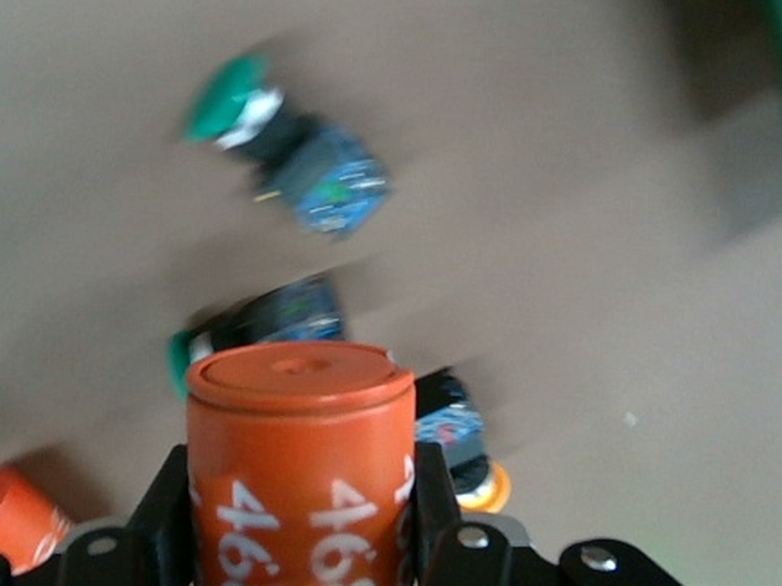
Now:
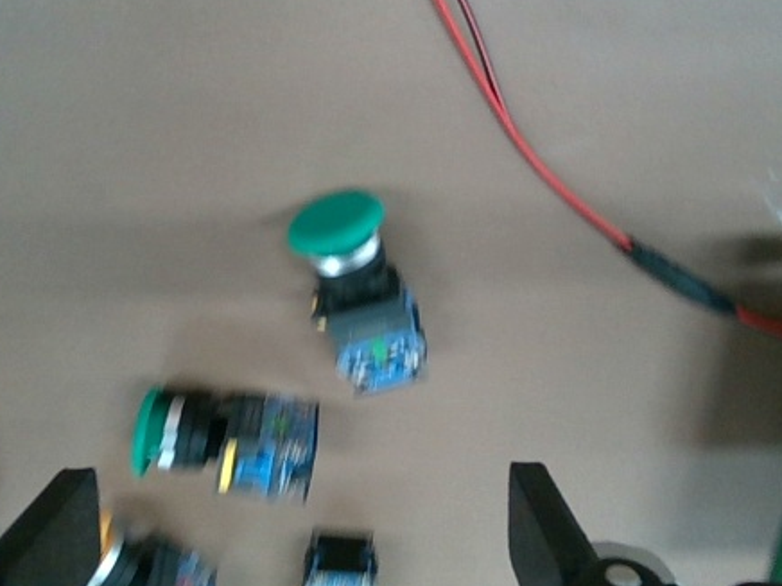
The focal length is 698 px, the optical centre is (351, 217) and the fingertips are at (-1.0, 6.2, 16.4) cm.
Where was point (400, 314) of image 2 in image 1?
[328, 147]
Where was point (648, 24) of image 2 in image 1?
out of view
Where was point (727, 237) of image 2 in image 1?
out of view
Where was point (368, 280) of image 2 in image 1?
[282, 132]
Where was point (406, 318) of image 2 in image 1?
[336, 148]
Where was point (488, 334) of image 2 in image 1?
[436, 126]
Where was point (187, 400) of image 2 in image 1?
[211, 331]
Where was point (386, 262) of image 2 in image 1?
[295, 110]
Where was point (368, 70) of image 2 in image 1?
out of view
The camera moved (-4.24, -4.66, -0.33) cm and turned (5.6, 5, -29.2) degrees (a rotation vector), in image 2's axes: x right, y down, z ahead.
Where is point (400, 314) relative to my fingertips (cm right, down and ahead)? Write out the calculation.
Match in image 1: (328, 147)
Lens distortion: small
Without the rotation = (328, 147) rotated by (-5.6, -5, 29.2) degrees = (290, 195)
Parallax in y = 195 - 314 = -119 px
Pixels from centre = 195 - 217 = -22 px
Depth = (focal length * move down - pixels from centre * move ahead) / parallax = (698 * (-4.66) - (-22) * (-0.33)) / (-119) = (-3252.68 - 7.26) / (-119) = -3259.94 / (-119) = 27.4 cm
Right of the camera = (x - centre x) * depth / focal length = (400 - 351) * 27.4 / 698 = 1.9 cm
Down from the camera = (y - centre y) * depth / focal length = (314 - 217) * 27.4 / 698 = 3.8 cm
From the fingertips = (right, down, depth) - fingertips = (1.9, 3.8, 27.4) - (-1.0, 6.2, 16.4) = (2.9, -2.4, 11.0) cm
Between the fingers? no
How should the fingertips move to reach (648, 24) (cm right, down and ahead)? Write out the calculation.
Match in image 1: out of view, so can't triangulate
Depth ~ 25.6 cm
Right of the camera ~ 11.0 cm
Down from the camera ~ -7.2 cm
From the fingertips = (right, down, depth) - fingertips = (11.0, -7.2, 25.6) - (-1.0, 6.2, 16.4) = (12.0, -13.4, 9.2) cm
Between the fingers? no
